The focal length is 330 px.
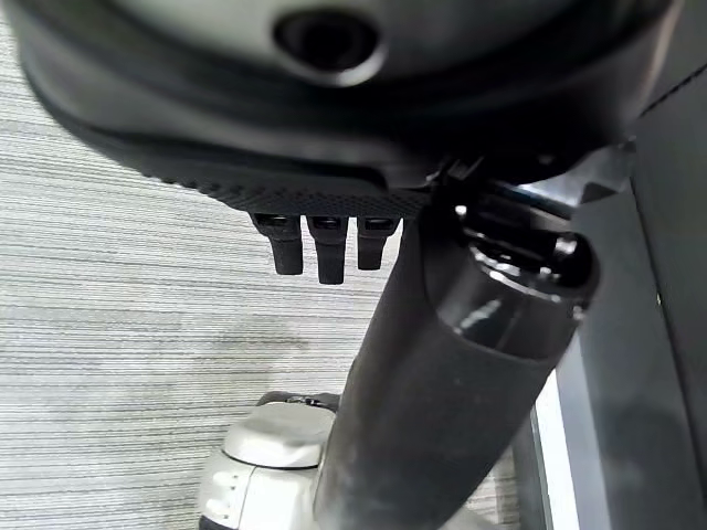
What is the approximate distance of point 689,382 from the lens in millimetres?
620

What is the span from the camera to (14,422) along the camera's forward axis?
47.7cm

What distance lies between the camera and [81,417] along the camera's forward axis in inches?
19.75

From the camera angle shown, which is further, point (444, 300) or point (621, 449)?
point (621, 449)

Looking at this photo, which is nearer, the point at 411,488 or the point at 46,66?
the point at 46,66

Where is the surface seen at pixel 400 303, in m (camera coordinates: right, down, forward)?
(0.007, 0.005, 0.072)

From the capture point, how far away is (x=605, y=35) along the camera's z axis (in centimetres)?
4.0

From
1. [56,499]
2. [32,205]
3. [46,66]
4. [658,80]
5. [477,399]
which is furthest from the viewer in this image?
[658,80]

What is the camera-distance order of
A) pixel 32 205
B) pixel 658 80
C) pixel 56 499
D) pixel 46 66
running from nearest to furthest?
pixel 46 66, pixel 56 499, pixel 32 205, pixel 658 80

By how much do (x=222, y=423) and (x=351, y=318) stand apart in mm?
280

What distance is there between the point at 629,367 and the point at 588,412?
125 millimetres

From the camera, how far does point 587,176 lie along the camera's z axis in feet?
0.202

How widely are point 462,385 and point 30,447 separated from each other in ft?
2.264

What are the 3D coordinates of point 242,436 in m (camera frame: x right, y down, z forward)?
(-0.087, 0.109, 0.231)

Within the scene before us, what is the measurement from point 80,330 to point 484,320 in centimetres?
66.9

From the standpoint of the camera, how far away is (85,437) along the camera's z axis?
1.634 feet

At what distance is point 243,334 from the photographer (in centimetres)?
59.2

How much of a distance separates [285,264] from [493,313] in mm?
119

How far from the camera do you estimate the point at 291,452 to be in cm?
22.7

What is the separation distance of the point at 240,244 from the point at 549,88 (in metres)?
0.638

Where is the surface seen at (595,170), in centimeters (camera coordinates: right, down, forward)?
(4.1, -1.9, 6.1)

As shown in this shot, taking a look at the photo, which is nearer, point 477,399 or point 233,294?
point 477,399

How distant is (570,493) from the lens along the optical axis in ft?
1.675
